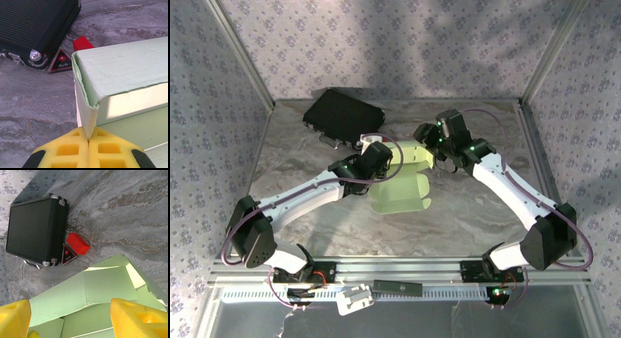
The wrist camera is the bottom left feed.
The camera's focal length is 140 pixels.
[request] What is the projected distance from the fingertips to the red block at (77, 243) along the approach direction (meters)? Round it. Leave out the unit.
[reply] 0.26
[request] Exercise: find the lateral displacement from the fingertips to the red block at (77, 243). I need it in meters. Round it. Leave out the unit. Use signs: + is right.
[reply] +0.02
